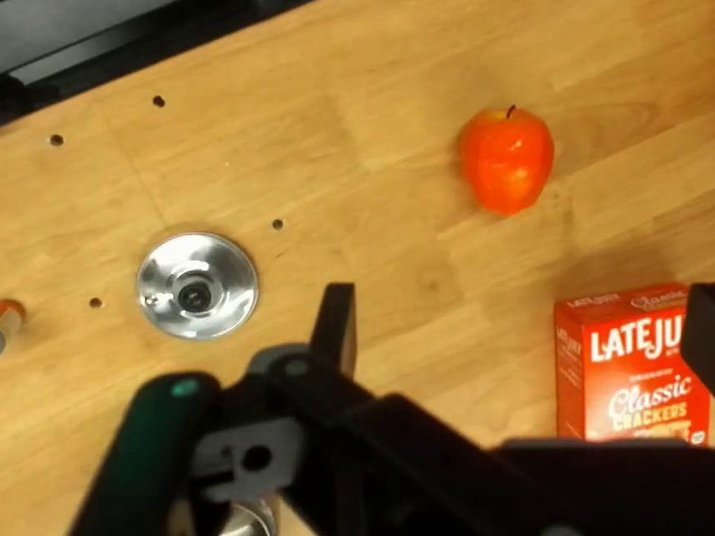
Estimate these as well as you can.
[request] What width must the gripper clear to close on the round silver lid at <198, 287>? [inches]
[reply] 3.8 inches
